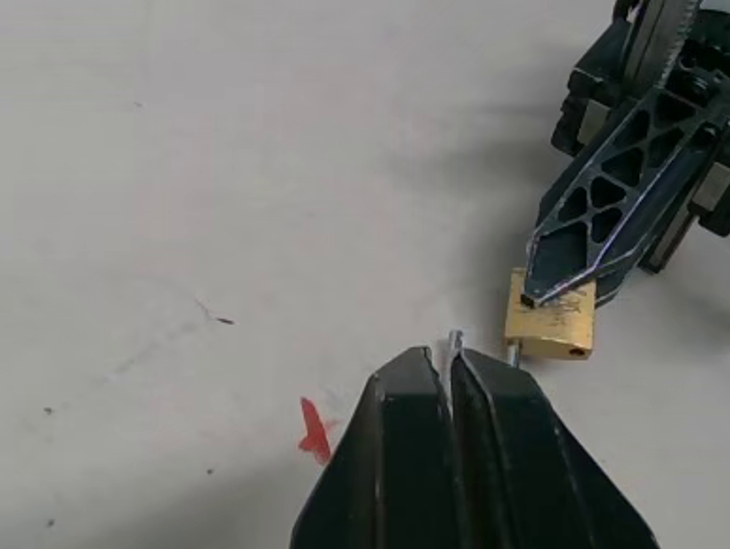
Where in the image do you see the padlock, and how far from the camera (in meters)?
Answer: (553, 329), 0.194 m
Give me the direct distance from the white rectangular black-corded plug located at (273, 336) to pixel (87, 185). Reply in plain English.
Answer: This photo doesn't show any white rectangular black-corded plug.
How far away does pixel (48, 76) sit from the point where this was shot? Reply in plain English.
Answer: Roughly 0.201 m from the viewpoint.
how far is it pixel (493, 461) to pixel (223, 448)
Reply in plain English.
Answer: Approximately 0.093 m.
